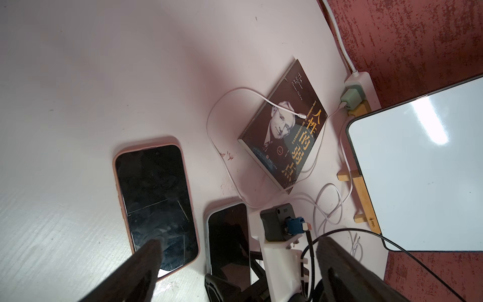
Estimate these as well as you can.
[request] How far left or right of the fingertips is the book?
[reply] right 0.072 metres
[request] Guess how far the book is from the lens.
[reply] 0.308 metres
